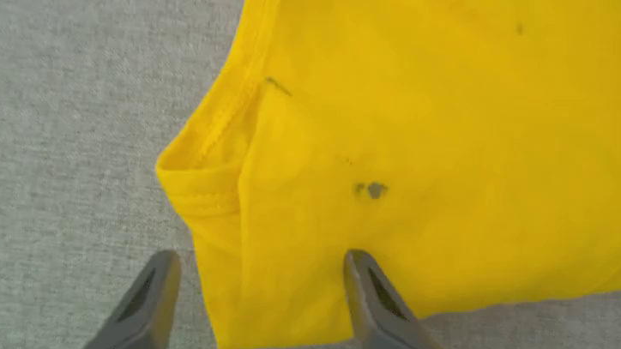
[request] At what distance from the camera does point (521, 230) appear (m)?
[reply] 0.120 meters
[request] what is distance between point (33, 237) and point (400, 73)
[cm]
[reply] 11.3 centimeters
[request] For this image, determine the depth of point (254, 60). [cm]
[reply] 12.4 centimeters
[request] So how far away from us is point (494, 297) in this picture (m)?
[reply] 0.120 meters
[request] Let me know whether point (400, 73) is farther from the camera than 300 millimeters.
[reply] no
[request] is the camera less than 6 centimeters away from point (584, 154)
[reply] no
